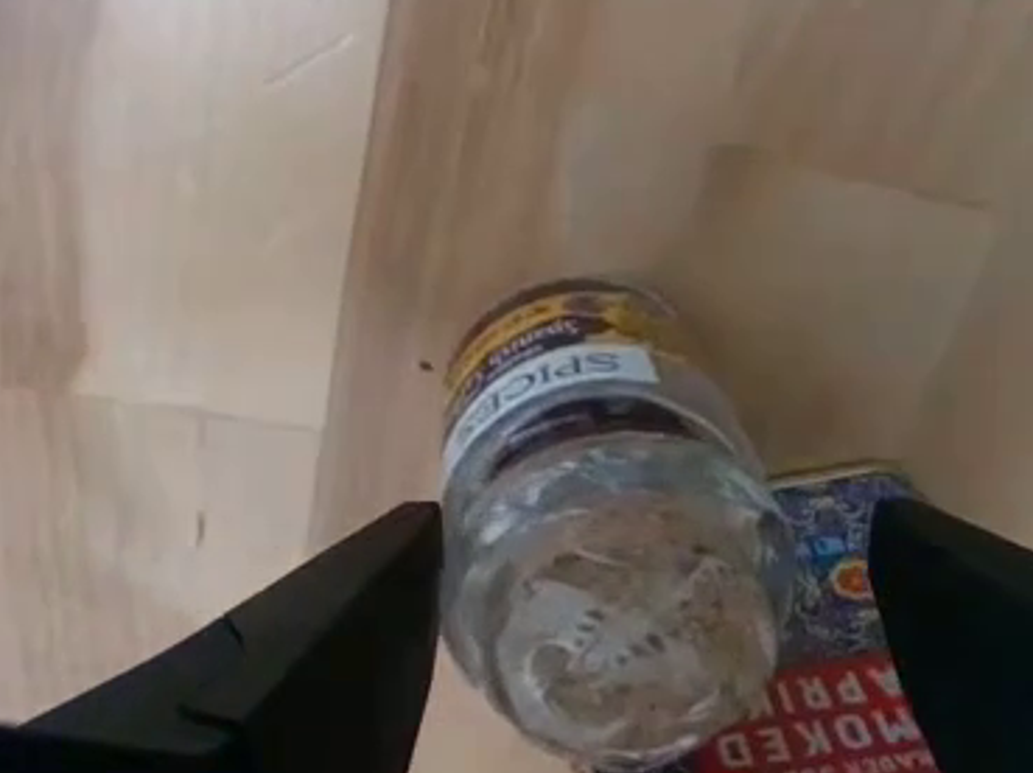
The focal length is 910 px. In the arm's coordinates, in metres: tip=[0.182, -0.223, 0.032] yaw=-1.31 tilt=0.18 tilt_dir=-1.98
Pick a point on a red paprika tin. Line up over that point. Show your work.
Red paprika tin: pixel (782, 757)
Going straight down, the gripper lands at: (646, 545)
Gap right in the image ≈ 0.015 m
Gap up in the image ≈ -0.024 m
Image right, in the arm's axes = (cos(yaw), sin(yaw)) = (cos(-1.31), sin(-1.31)) = (0.258, -0.966)
Image up, in the arm's axes = (-sin(yaw), cos(yaw)) = (0.966, 0.258)
Move = gap right × image right + gap up × image up = 0.015 × (0.258, -0.966) + (-0.024) × (0.966, 0.258) = (-0.019, -0.021) m
New position = tip + move = (0.182, -0.223) + (-0.019, -0.021) = (0.163, -0.244) m
Length of the move = √((-0.019)² + (-0.021)²) = 0.028 m
Lined up to begin with (within 0.02 m)? 0.028 ≥ 0.02, so no
